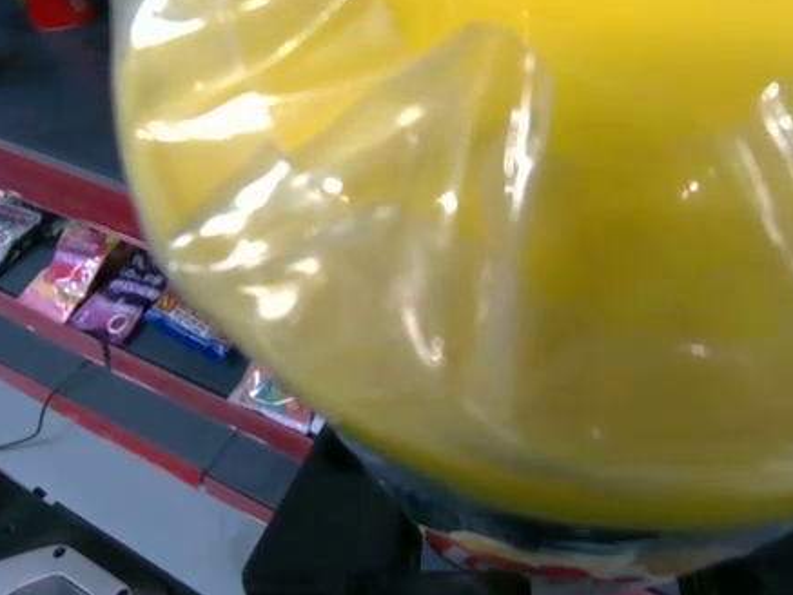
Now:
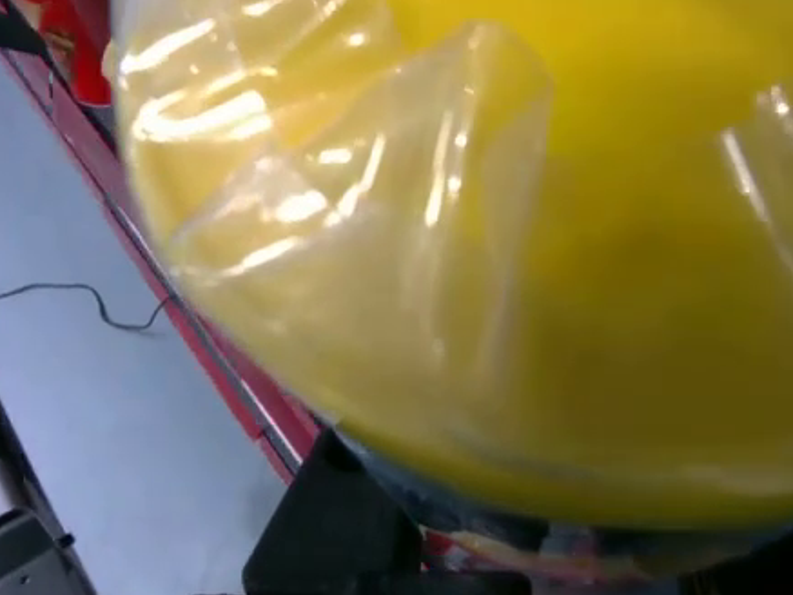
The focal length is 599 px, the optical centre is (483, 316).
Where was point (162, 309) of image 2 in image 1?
[48, 408]
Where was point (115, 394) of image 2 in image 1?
hidden
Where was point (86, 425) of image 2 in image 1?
hidden
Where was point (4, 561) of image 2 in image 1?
out of view
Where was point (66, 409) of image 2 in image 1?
out of view
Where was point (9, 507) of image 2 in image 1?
out of view
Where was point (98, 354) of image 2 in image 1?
out of view
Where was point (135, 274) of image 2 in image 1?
[4, 390]
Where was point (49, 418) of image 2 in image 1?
out of view
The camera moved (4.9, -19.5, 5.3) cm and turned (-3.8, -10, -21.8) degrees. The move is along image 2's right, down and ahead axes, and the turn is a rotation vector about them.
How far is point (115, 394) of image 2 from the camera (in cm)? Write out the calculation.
Match in image 1: hidden, so can't triangulate
Depth by eye ~ 135.5 cm
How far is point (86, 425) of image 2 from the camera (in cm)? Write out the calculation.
Match in image 1: hidden, so can't triangulate
Depth by eye ~ 131.3 cm
